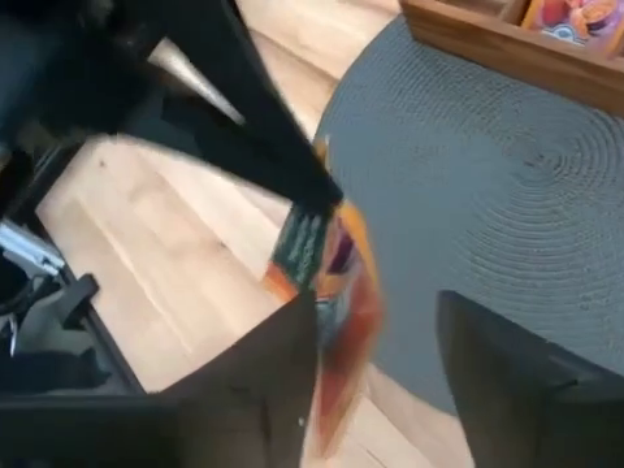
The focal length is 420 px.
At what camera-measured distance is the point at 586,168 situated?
0.888 ft

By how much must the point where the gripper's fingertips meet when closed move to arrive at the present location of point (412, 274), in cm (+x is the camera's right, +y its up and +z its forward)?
(5.6, -1.1, 20.0)

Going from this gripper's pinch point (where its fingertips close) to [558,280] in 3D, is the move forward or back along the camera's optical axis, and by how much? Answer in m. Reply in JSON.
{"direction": "forward", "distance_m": 0.153}

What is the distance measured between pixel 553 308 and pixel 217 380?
260 mm

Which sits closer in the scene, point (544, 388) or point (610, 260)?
point (544, 388)

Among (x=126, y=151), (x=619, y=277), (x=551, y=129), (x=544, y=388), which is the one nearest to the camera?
(x=544, y=388)

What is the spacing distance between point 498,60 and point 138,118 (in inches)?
11.35

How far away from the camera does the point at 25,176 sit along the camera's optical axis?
14.8 centimetres

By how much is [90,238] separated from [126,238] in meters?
0.059

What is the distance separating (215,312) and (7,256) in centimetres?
32.8

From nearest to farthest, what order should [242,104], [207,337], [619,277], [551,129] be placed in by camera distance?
[242,104]
[619,277]
[551,129]
[207,337]

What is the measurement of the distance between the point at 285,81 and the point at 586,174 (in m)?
0.281

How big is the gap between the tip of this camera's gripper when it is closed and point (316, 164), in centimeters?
4.2

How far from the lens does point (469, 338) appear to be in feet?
0.276

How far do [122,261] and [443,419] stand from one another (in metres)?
0.352

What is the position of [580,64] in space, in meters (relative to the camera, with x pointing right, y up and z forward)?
(0.168, 0.107, 0.251)

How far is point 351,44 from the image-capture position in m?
0.393

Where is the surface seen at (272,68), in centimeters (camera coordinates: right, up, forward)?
(-3.9, 16.8, 43.1)

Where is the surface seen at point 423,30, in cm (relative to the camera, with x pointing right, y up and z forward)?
(9.2, 16.8, 34.1)

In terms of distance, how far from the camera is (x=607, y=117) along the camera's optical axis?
27.3cm

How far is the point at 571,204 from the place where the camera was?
26.9 cm

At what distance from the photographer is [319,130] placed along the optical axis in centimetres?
38.1

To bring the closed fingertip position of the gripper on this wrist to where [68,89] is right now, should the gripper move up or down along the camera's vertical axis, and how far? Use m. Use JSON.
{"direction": "up", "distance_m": 0.051}

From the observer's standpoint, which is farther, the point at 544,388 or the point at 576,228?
the point at 576,228

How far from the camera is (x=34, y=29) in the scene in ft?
0.304

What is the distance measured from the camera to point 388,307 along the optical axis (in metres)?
0.310

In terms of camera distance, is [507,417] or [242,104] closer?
[507,417]
